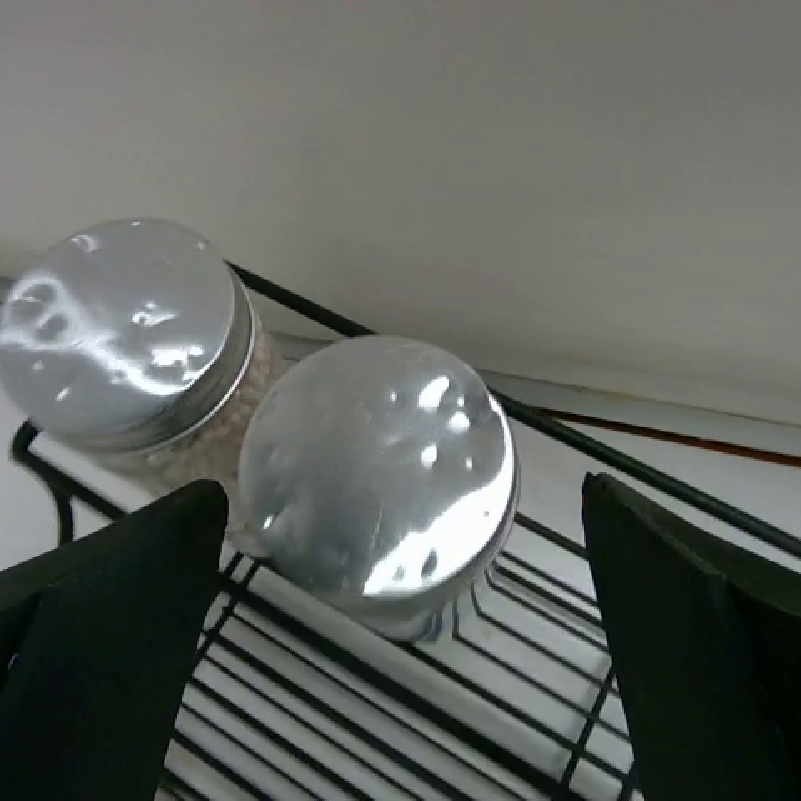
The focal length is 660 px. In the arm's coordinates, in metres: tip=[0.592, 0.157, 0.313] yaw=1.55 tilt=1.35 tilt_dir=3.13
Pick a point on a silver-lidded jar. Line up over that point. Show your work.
Silver-lidded jar: at (379, 463)
Spot straight below the gripper: (402, 490)
Error right in the image ≈ -0.004 m
Error up in the image ≈ 0.000 m
Image right, in the arm's axes = (cos(yaw), sin(yaw)) = (cos(1.55), sin(1.55)) = (0.021, 1.000)
Image up, in the arm's axes = (-sin(yaw), cos(yaw)) = (-1.000, 0.021)
Move = error right × image right + error up × image up = -0.004 × (0.021, 1.000) + 0.000 × (-1.000, 0.021) = (0.000, -0.004) m
New position = tip + move = (0.592, 0.157) + (0.000, -0.004) = (0.592, 0.153) m
Length of the move = √(0.000² + (-0.004)²) = 0.004 m
Lined up already (within 0.02 m)? 0.004 < 0.02, so yes
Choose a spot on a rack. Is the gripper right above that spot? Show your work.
Rack: at (301, 708)
Spot straight below the gripper: (402, 490)
Error right in the image ≈ -0.081 m
Error up in the image ≈ -0.032 m
Image right, in the arm's axes = (cos(yaw), sin(yaw)) = (cos(1.55), sin(1.55)) = (0.021, 1.000)
Image up, in the arm's axes = (-sin(yaw), cos(yaw)) = (-1.000, 0.021)
Move = error right × image right + error up × image up = -0.081 × (0.021, 1.000) + (-0.032) × (-1.000, 0.021) = (0.030, -0.082) m
New position = tip + move = (0.592, 0.157) + (0.030, -0.082) = (0.622, 0.075) m
Length of the move = √(0.030² + (-0.082)²) = 0.087 m
Lined up (within 0.02 m)? 0.087 ≥ 0.02, so no
